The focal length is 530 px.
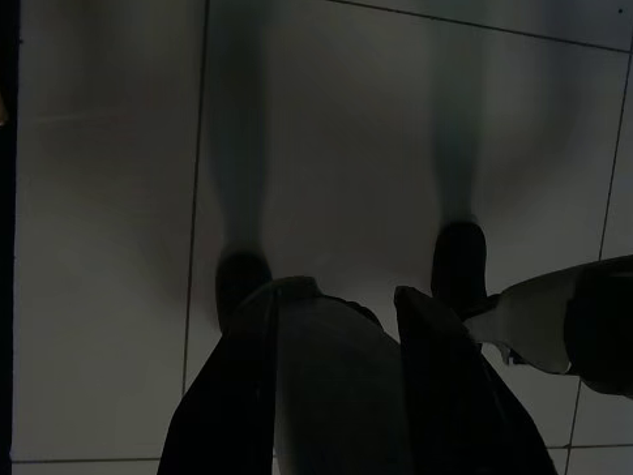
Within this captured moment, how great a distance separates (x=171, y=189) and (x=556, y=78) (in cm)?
49.2

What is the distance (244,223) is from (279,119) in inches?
4.87

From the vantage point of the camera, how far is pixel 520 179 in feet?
2.23

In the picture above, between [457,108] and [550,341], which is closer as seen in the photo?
[550,341]

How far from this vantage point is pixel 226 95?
58.4 cm

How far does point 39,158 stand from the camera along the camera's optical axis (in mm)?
545

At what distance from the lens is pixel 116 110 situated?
1.831 ft

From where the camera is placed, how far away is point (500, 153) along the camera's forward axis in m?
0.67

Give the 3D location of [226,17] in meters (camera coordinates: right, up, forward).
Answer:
(-0.096, 0.236, 0.575)

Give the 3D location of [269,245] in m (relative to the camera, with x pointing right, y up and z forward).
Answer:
(-0.054, -0.010, 0.613)

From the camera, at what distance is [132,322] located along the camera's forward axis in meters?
0.58

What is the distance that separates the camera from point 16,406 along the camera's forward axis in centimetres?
56.9

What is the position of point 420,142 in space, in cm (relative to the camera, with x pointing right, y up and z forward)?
(12.4, 11.3, 64.0)

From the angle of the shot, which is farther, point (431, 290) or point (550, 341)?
point (431, 290)

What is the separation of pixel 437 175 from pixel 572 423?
420 mm

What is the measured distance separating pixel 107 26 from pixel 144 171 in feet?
0.49

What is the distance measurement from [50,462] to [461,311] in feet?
1.63

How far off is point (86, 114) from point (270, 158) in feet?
0.65

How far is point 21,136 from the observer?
0.54 m

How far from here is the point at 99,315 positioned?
576 mm
